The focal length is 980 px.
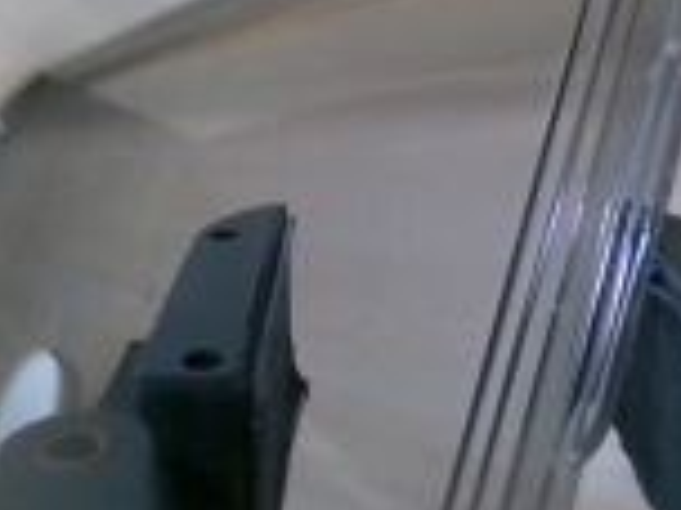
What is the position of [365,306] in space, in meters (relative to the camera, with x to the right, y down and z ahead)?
(0.004, 0.009, 0.175)

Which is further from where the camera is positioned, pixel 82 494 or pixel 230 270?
pixel 230 270

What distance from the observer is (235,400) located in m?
0.073

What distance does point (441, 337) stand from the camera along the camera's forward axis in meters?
0.158

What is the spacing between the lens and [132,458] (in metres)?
0.070

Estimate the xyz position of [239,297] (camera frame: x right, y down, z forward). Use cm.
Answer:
(-0.9, 0.4, 8.5)

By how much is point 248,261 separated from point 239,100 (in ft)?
0.487

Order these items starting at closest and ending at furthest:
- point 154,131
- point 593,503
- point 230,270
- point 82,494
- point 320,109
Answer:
point 82,494
point 230,270
point 593,503
point 320,109
point 154,131

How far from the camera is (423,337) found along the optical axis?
0.530ft

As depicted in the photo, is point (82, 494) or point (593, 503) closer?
point (82, 494)

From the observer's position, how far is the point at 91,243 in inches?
10.51

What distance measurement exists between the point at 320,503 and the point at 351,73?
8.8cm

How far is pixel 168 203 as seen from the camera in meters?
0.243

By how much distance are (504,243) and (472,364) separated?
0.066ft

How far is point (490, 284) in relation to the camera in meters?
0.150

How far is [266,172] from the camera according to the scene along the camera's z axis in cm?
21.6

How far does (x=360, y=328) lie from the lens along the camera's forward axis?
6.84 inches

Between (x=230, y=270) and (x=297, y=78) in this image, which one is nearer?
(x=230, y=270)

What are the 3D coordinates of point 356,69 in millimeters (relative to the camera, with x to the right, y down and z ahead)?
(3, -39, 202)

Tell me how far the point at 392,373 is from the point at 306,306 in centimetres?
2.9

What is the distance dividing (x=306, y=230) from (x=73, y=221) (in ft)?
0.354

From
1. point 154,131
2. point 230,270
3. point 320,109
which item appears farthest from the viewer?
point 154,131
